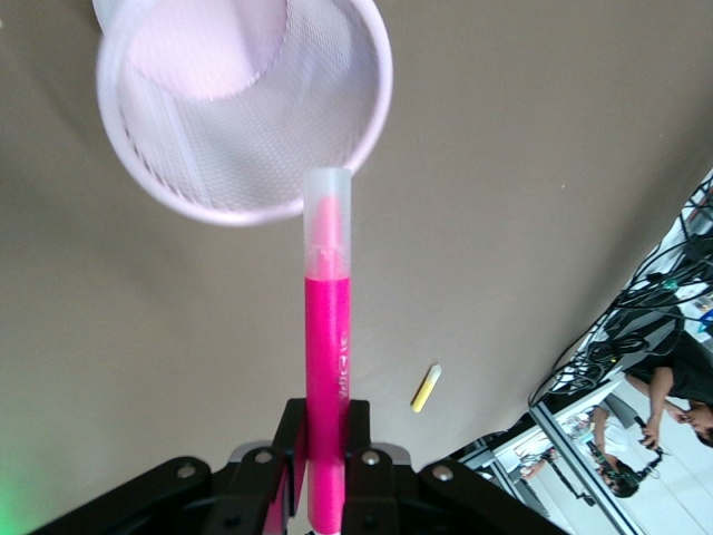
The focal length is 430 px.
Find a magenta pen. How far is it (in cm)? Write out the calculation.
Position in the image: (328, 186)
Edge pixels: (305, 351), (349, 351)
Size in pixels = 349 - 305 = 44 px
Actual size ≈ 1.5 cm
Distance = focal length · actual size / size in pixels = 430 · 1.5 / 44 = 14.7 cm
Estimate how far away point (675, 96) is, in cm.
42.5
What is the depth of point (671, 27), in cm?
34.7
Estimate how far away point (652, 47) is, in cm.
35.4
